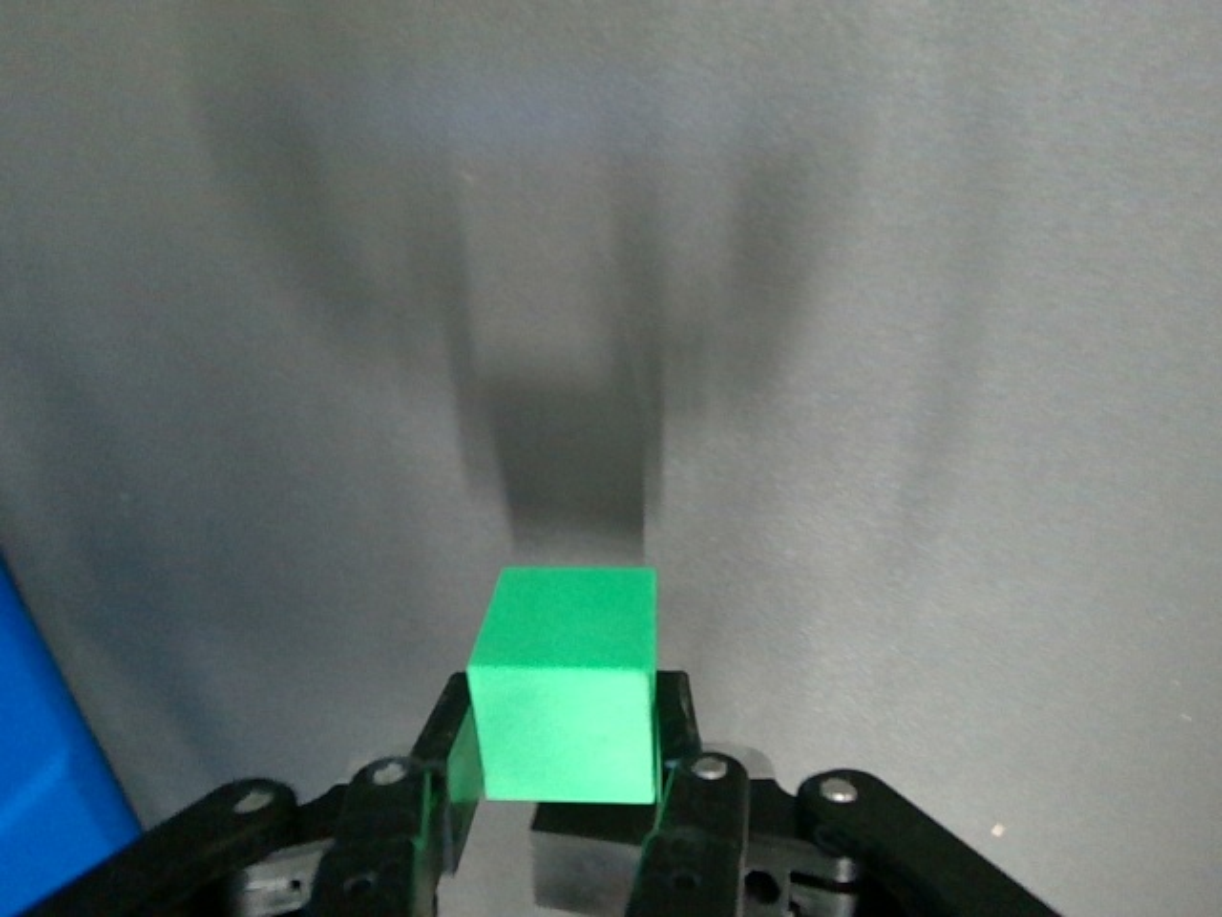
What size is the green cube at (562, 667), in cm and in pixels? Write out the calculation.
Actual size ~ 4.8 cm
Edges: (562, 568), (562, 801)
Size in the image = 801 - 568 = 233 px
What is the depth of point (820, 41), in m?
0.138
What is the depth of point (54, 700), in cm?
24.7
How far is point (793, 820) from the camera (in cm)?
11.2
